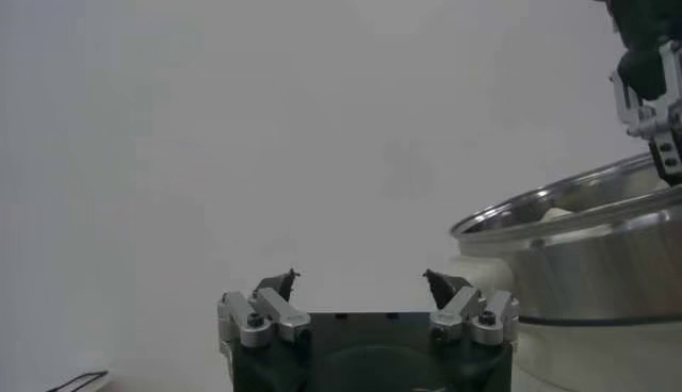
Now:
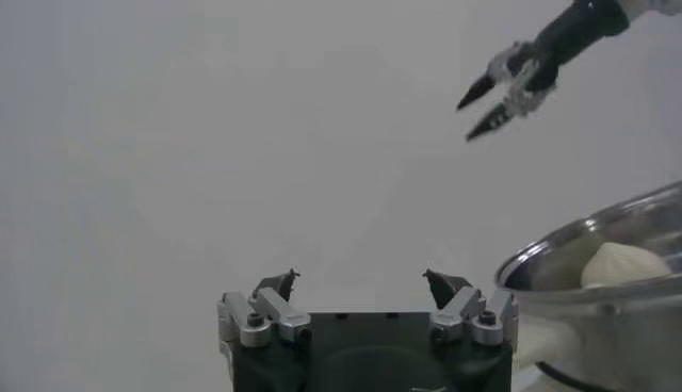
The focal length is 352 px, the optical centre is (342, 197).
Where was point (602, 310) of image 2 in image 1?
[534, 245]
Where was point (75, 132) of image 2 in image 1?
[45, 63]
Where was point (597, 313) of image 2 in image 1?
[529, 248]
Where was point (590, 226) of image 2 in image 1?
[542, 197]
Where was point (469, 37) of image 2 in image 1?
[454, 14]
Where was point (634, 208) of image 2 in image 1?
[582, 182]
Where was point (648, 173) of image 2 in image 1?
[603, 162]
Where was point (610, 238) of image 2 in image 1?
[556, 205]
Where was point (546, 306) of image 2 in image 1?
[488, 245]
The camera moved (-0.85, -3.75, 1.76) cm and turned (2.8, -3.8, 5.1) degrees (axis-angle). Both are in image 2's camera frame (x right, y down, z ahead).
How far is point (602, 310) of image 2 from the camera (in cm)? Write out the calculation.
In image 1: (534, 245)
Lens distortion: small
Without the rotation = (534, 245) rotated by (-2.8, 3.8, -5.1) degrees = (571, 246)
Disparity in y = 246 - 310 = -64 px
Pixels from centre = 246 - 197 = 49 px
Depth = (focal length × move down - pixels from centre × move ahead) / disparity = (352 × (-3.75) - 49 × 1.76) / (-64) = (-1320 - 86.24) / (-64) = -1406.24 / (-64) = 22.0 cm
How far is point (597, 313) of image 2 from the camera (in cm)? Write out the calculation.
In image 1: (529, 248)
Lens distortion: small
Without the rotation = (529, 248) rotated by (-2.8, 3.8, -5.1) degrees = (566, 249)
Disparity in y = 249 - 313 = -64 px
Pixels from centre = 249 - 197 = 52 px
Depth = (focal length × move down - pixels from centre × move ahead) / disparity = (352 × (-3.75) - 52 × 1.76) / (-64) = (-1320 - 91.52) / (-64) = -1411.52 / (-64) = 22.1 cm
